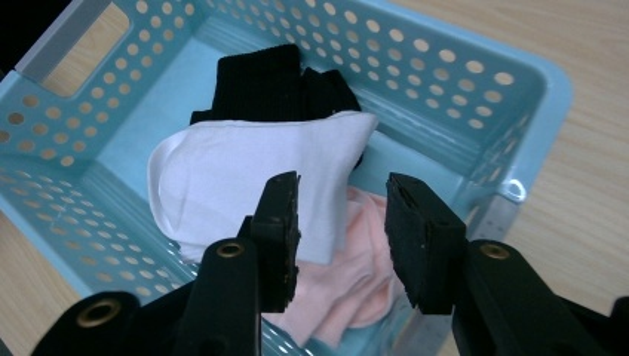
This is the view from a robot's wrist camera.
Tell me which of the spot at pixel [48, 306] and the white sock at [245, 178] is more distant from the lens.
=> The spot at pixel [48, 306].
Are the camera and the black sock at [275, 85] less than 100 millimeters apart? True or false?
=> False.
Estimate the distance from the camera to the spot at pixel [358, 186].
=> 227 millimeters.
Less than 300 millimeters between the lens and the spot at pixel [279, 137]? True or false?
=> True.
